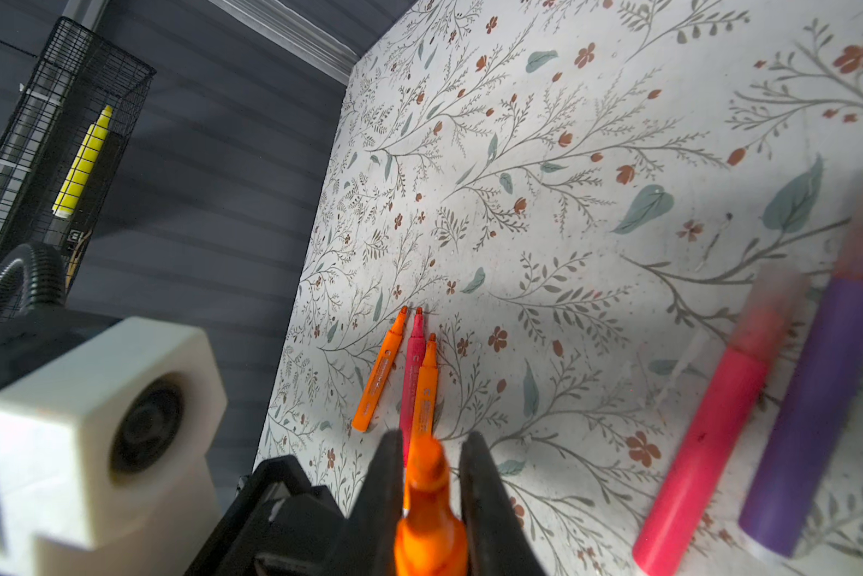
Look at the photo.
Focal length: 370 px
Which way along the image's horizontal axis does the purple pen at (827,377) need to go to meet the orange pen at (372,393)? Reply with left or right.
left
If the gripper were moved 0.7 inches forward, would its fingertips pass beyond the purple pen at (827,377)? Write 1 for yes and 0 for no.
0
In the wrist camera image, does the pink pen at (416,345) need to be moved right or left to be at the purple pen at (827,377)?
right
